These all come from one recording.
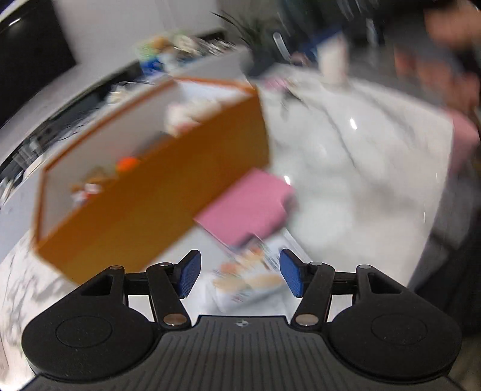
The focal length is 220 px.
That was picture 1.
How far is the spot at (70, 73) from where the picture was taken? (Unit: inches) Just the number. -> 38.4
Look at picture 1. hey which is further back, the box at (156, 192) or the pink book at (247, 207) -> pink book
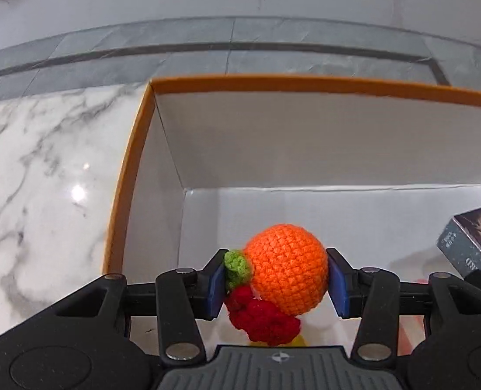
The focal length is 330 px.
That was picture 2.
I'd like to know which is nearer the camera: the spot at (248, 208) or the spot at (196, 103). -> spot at (196, 103)
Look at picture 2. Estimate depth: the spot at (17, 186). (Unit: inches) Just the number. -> 11.2
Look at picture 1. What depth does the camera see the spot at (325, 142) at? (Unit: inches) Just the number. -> 12.2
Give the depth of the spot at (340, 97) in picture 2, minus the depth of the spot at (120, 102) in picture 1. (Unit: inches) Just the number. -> -39.8
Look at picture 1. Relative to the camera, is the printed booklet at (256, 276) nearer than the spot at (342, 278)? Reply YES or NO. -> NO
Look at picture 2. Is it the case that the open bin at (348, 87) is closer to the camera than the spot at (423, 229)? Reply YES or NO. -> YES
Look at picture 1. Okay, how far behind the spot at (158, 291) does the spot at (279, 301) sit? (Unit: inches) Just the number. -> 4.4
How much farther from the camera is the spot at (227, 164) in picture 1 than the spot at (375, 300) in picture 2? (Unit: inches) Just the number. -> 6.7
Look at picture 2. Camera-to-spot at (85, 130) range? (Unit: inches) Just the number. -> 12.5
